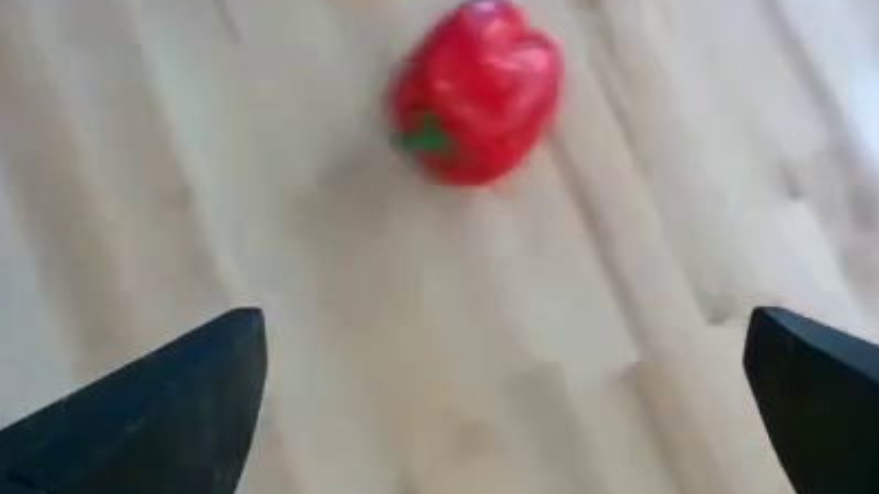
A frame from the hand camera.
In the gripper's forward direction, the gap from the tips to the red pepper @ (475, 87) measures 22 centimetres.
